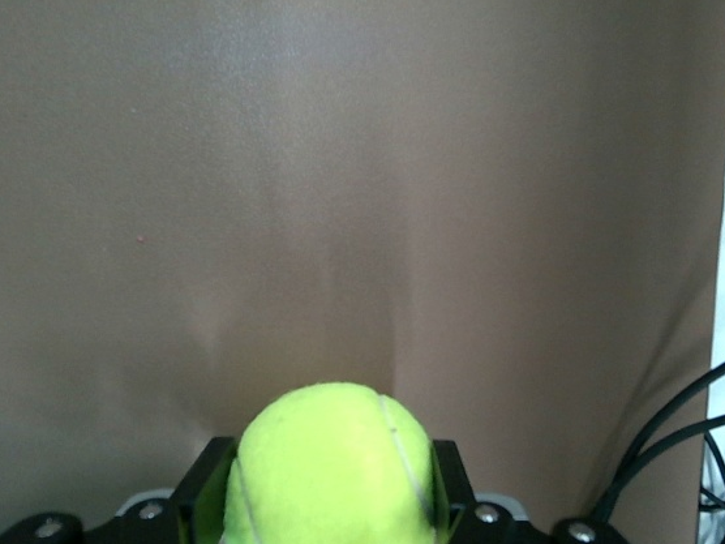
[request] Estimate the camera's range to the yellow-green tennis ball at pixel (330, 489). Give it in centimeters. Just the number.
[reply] 12.6
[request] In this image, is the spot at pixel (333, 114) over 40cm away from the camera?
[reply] no
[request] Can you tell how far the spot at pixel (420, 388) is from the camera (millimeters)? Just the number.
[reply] 188
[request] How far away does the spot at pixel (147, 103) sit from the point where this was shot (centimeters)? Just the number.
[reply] 15.5
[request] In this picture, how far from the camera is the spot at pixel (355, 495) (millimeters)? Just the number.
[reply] 125
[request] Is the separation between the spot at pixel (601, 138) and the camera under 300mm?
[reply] yes
